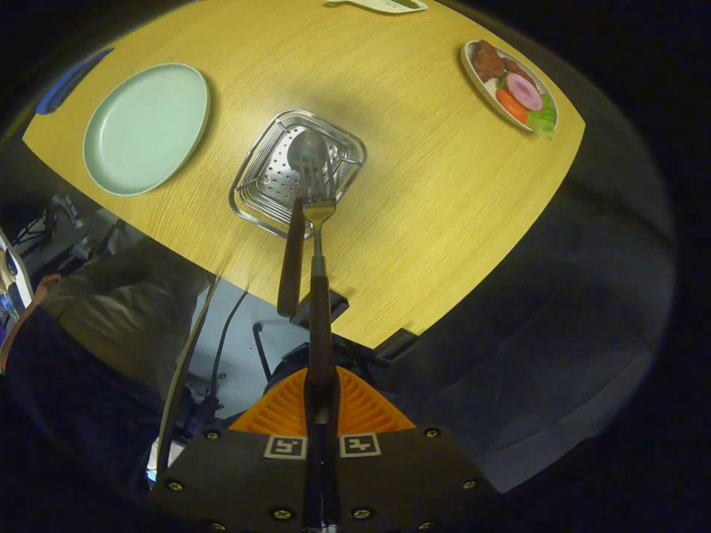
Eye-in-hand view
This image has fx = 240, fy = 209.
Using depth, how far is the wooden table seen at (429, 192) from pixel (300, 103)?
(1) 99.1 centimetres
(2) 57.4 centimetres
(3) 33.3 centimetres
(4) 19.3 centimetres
4
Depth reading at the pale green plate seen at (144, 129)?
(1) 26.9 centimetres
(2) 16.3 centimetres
2
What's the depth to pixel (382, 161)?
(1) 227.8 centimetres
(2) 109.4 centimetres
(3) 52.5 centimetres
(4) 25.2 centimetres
4
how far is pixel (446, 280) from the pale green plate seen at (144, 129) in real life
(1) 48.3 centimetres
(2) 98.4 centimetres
1
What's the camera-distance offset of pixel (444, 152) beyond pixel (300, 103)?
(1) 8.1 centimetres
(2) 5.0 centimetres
2
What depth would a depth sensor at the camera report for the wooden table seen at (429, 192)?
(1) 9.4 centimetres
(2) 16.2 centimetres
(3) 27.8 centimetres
3
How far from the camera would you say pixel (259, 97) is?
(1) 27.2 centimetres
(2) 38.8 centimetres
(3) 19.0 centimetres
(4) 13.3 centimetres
3
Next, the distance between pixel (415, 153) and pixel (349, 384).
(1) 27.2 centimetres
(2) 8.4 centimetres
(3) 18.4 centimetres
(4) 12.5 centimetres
1
